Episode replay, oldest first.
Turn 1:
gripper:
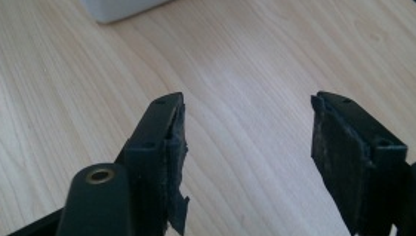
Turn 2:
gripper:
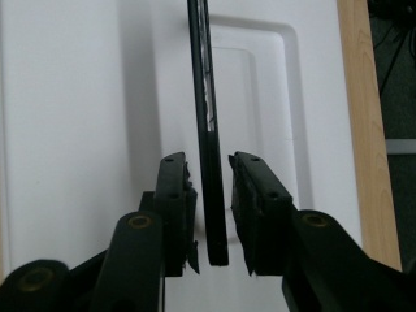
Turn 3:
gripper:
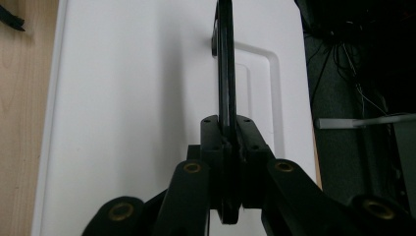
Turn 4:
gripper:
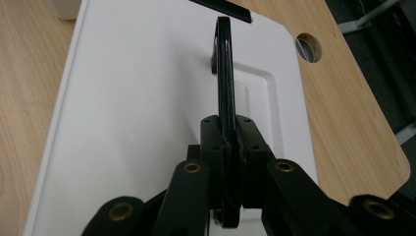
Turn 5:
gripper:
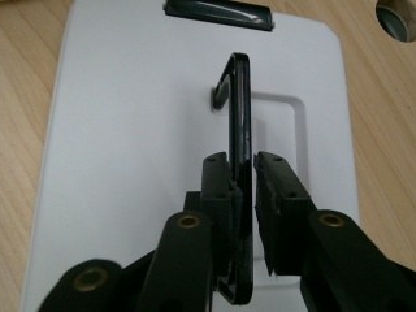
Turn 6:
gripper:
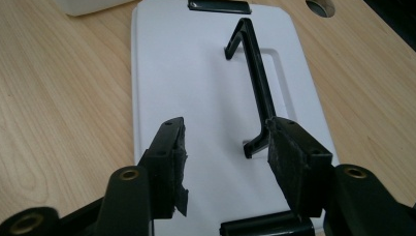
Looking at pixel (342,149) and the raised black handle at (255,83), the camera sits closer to the raised black handle at (255,83).
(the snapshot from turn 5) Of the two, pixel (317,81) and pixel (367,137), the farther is pixel (367,137).
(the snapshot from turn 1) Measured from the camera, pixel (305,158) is 0.237 m away.
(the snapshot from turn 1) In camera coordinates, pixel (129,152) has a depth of 0.073 m.
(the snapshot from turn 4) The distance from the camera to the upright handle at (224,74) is 0.106 m.
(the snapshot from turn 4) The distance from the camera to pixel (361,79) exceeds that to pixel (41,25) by 0.136 m.
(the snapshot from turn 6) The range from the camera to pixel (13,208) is 0.159 m.
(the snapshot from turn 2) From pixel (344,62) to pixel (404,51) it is 1.299 m.
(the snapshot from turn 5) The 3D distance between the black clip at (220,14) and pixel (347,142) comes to 0.112 m.
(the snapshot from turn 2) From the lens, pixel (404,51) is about 1.383 m away.
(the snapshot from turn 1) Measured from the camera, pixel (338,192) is 0.085 m away.
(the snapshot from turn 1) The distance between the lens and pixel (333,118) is 0.085 m.
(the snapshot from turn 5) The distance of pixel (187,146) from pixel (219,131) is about 0.020 m.
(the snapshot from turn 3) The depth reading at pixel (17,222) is 0.223 m.
